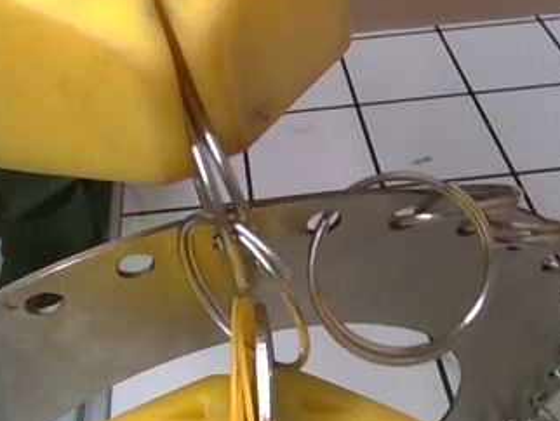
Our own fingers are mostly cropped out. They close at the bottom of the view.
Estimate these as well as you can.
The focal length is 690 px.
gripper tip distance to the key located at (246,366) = 0.019 m.
